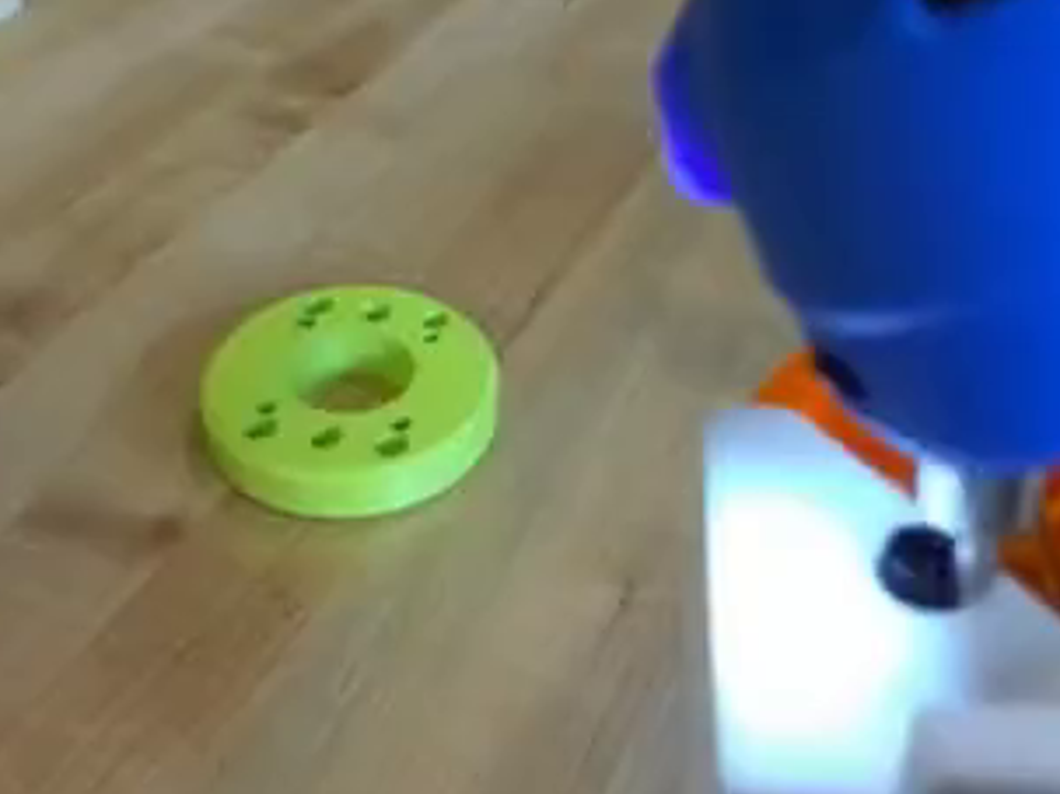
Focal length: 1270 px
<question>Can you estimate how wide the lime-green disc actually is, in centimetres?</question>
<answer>The lime-green disc: about 8.7 cm.</answer>
